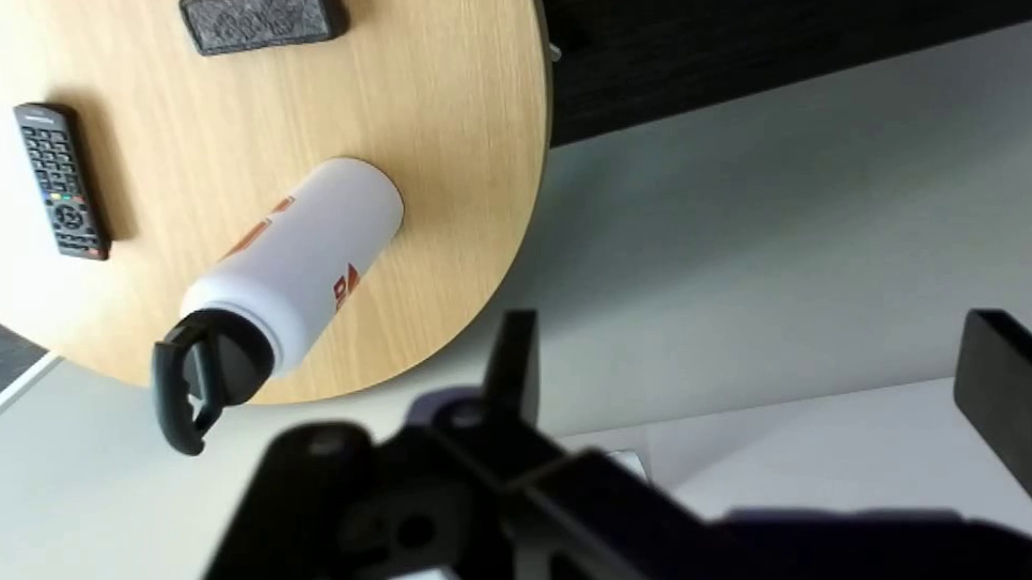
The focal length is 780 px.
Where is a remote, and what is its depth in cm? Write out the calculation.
Position in the image: (64, 178)
Opposite edges: (42, 104), (83, 258)
Span in the image = √((83 - 42)² + (258 - 104)²) = 159 px
Actual span ≈ 15.7 cm
Depth = focal length × actual span / span in the image = 780 × 15.7 / 159 = 77.0 cm
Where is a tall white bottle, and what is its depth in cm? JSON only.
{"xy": [310, 250], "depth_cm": 60.6}
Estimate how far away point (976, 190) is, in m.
0.849
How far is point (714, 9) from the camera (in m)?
1.263
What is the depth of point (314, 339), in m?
0.587
